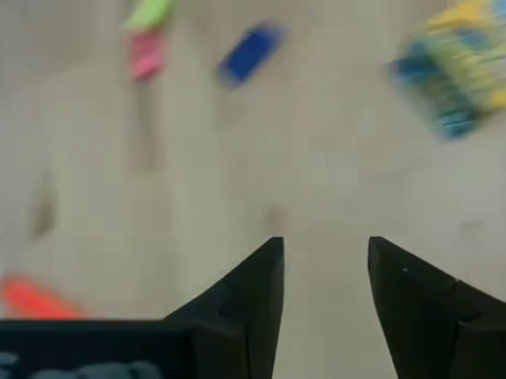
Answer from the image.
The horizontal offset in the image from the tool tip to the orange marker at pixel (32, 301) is 202mm to the left.
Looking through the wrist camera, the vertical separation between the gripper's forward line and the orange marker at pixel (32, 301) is 108mm down.
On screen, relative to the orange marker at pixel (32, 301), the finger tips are higher.
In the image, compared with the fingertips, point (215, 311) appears lower.
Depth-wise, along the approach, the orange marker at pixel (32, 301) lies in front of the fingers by 107mm.
